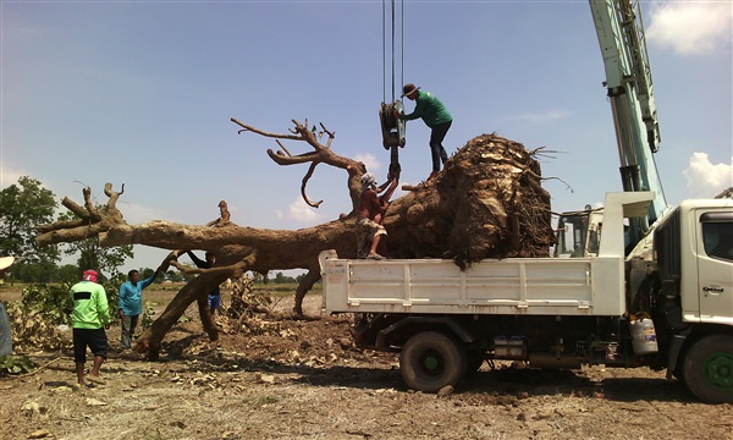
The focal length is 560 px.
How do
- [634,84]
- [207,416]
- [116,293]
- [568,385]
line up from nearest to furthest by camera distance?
[207,416], [568,385], [634,84], [116,293]

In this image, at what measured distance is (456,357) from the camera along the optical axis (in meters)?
7.74

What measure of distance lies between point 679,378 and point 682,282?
125 centimetres

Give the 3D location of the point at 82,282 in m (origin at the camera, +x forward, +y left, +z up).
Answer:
(8.37, 4.22, -0.93)

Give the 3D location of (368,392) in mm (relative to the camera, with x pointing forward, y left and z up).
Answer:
(7910, -26, -2425)

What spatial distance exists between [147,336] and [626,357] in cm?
826

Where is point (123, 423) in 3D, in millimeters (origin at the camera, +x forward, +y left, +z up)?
(6484, 2789, -2339)

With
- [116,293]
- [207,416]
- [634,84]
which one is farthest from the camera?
[116,293]

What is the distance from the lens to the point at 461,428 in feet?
20.1

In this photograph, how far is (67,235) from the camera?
9.91m

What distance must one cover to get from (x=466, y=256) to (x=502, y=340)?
4.16 ft

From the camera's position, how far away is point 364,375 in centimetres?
938

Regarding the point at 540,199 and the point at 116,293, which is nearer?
the point at 540,199

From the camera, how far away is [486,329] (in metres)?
7.89

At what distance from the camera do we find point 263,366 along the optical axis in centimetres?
1041

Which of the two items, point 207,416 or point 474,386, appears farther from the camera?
point 474,386

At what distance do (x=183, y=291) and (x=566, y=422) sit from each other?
25.1 feet

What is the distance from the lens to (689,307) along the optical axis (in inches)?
270

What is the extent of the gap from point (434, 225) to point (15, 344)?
30.0ft

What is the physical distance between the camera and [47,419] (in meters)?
6.54

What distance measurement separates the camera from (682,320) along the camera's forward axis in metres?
6.89

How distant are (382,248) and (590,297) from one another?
3.31 m

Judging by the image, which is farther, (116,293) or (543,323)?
(116,293)
